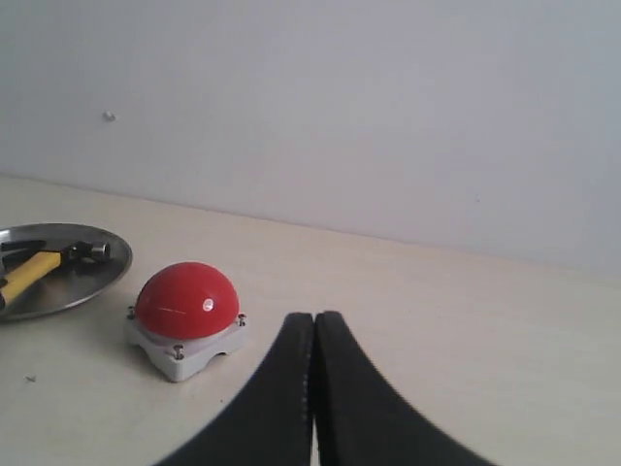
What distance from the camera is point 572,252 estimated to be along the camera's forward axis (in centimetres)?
68.4

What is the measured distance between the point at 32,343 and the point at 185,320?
0.160m

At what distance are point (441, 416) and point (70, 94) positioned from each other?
2.278 ft

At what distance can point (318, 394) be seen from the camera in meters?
0.100

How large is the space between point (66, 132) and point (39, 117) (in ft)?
0.162

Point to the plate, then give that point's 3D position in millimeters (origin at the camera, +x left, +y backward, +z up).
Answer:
[86, 282], at (247, -536, -75)

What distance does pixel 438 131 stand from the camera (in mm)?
649

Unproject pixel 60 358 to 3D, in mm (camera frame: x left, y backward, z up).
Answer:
(220, -428, -128)

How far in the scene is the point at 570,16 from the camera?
564mm

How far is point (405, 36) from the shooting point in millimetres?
608

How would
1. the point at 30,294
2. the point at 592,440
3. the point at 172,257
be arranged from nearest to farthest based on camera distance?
the point at 592,440, the point at 30,294, the point at 172,257

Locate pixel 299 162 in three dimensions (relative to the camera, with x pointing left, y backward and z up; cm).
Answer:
(1.5, -71.2, 7.8)

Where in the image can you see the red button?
(187, 299)

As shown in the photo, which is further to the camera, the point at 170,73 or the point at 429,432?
the point at 170,73

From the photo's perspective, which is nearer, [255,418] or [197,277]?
[255,418]

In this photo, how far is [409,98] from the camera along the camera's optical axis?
639 millimetres

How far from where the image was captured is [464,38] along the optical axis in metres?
0.596

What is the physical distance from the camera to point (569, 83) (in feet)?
1.947

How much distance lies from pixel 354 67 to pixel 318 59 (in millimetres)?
50
